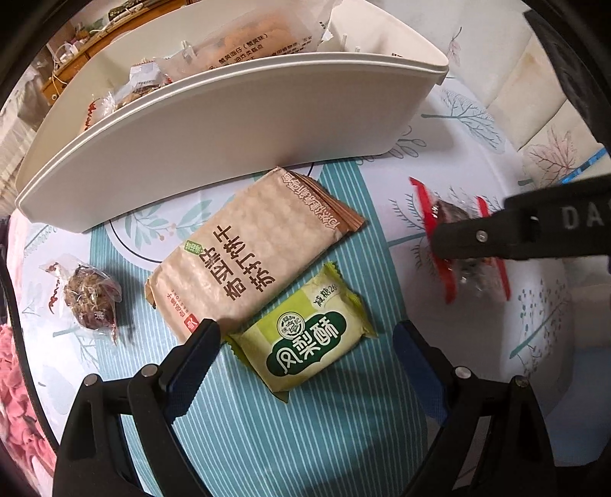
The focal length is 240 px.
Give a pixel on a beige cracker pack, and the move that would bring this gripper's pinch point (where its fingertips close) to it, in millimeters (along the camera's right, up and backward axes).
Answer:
(251,252), offset (-25, 38, 18)

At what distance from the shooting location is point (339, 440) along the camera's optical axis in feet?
0.310

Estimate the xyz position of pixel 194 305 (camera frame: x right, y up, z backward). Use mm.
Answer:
(-54, -23, -106)

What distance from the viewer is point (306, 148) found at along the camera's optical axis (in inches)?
4.55

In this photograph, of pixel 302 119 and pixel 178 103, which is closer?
pixel 178 103

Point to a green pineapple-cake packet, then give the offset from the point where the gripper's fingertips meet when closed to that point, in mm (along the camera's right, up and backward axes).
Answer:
[305,340], offset (1, -3, 25)

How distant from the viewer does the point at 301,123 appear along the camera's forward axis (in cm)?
9.4

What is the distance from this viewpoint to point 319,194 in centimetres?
12.2

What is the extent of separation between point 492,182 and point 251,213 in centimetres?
17.6

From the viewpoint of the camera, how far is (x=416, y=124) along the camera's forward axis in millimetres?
146

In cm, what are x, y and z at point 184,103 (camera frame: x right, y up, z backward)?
(-4.3, 5.6, -6.3)

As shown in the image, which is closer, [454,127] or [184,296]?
[184,296]

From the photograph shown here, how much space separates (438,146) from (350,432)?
192 millimetres

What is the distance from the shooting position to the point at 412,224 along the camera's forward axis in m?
0.123

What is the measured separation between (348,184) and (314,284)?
61 millimetres

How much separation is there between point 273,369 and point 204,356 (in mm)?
33

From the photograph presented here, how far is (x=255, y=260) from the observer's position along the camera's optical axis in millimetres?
111

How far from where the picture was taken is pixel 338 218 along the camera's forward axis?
11.8cm

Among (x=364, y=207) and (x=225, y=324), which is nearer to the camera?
(x=225, y=324)

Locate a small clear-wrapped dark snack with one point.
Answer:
(89, 298)

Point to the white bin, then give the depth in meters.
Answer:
[228, 126], 0.086 meters
